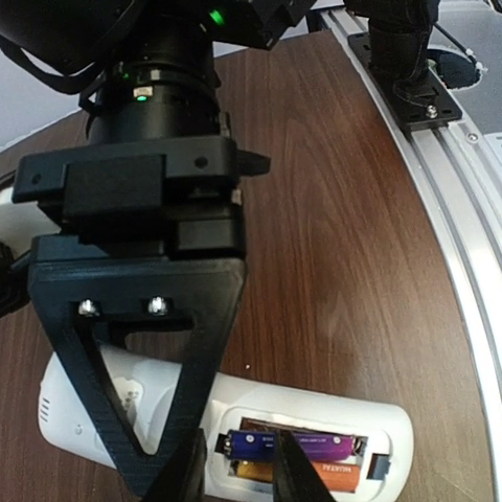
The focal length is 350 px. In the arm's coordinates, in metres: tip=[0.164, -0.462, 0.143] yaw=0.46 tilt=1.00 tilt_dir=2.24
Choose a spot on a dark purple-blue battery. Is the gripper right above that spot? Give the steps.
Dark purple-blue battery: at (243, 445)
Spot straight below the gripper: (247, 444)
Error right in the picture ≈ -0.001 m
Error up in the picture ≈ 0.000 m
Picture right, in the arm's axes = (cos(yaw), sin(yaw)) = (cos(0.46), sin(0.46)) = (0.896, 0.444)
Picture up, in the arm's axes = (-sin(yaw), cos(yaw)) = (-0.444, 0.896)
Move = error right * picture right + error up * picture up = -0.001 * (0.896, 0.444) + 0.000 * (-0.444, 0.896) = (-0.001, 0.000) m
Target = tip + move = (0.164, -0.462) + (-0.001, 0.000) = (0.163, -0.462) m
Distance to move = sqrt((-0.001)^2 + 0.000^2) = 0.001 m
Lined up (within 0.02 m)? 0.001 < 0.02, so yes
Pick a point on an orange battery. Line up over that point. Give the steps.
Orange battery: at (338, 476)
Spot straight below the gripper: (247, 444)
Error right in the picture ≈ 0.027 m
Error up in the picture ≈ -0.013 m
Picture right, in the arm's axes = (cos(yaw), sin(yaw)) = (cos(0.46), sin(0.46)) = (0.896, 0.444)
Picture up, in the arm's axes = (-sin(yaw), cos(yaw)) = (-0.444, 0.896)
Move = error right * picture right + error up * picture up = 0.027 * (0.896, 0.444) + (-0.013) * (-0.444, 0.896) = (0.030, 0.000) m
Target = tip + move = (0.164, -0.462) + (0.030, 0.000) = (0.194, -0.462) m
Distance to move = sqrt(0.030^2 + 0.000^2) = 0.030 m
Already lined up (within 0.02 m)? 0.030 >= 0.02, so no
